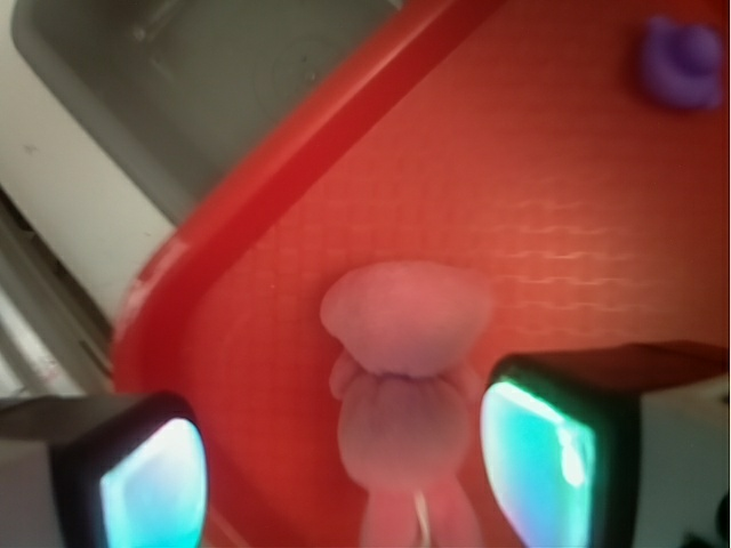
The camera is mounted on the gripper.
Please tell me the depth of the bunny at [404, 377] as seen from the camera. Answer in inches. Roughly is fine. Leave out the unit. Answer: 4
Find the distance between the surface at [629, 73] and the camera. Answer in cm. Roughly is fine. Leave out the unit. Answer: 11
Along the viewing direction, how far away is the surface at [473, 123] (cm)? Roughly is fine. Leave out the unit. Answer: 12
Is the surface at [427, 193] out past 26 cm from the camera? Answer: no
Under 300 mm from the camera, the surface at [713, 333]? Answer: yes
